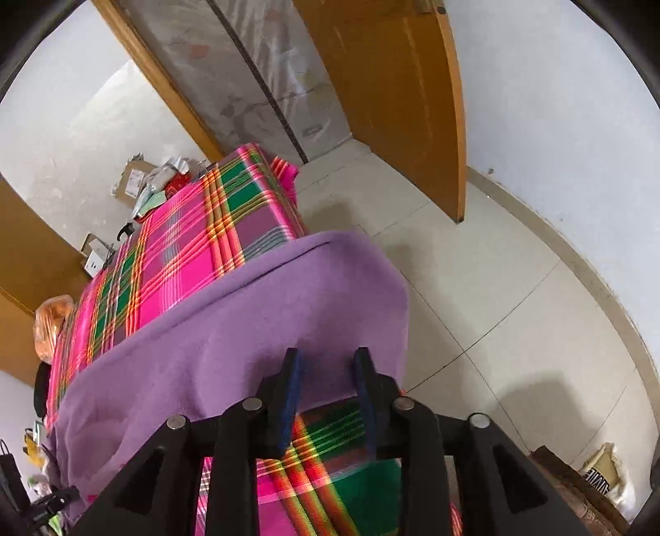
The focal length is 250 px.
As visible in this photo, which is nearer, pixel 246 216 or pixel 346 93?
pixel 246 216

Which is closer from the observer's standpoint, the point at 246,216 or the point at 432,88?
the point at 246,216

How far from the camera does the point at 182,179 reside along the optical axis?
34.58 inches

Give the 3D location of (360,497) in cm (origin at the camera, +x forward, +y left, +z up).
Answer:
(8.5, -1.5, -9.4)

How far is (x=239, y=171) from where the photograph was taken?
282mm

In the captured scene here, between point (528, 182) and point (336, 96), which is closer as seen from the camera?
point (528, 182)

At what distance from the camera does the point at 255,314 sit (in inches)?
5.63

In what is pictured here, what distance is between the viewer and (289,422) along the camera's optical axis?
78 mm

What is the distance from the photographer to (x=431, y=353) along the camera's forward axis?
0.754m

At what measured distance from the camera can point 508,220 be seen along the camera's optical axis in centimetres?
84.3

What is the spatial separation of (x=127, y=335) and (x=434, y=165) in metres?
1.043

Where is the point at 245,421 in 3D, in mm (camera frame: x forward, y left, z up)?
(68, 25, -41)

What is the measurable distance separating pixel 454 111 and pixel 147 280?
815 millimetres

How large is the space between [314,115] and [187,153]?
0.823 m

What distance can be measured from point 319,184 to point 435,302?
957mm

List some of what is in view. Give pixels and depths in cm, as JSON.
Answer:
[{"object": "tiled floor", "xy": [495, 289], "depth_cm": 76.0}, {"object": "plaid cloth", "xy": [185, 231], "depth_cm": 25.7}, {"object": "wooden door", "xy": [396, 98], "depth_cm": 75.2}]

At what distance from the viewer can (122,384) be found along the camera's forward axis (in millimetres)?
152

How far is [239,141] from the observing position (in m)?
1.234
